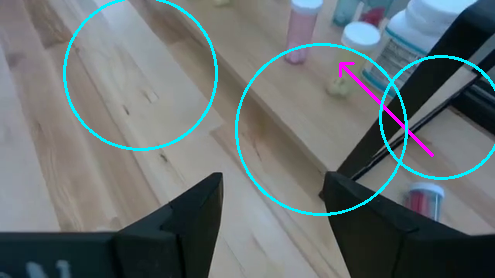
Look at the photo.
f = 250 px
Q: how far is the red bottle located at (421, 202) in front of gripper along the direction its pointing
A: 85 millimeters.
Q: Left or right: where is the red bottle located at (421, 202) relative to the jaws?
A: Right.
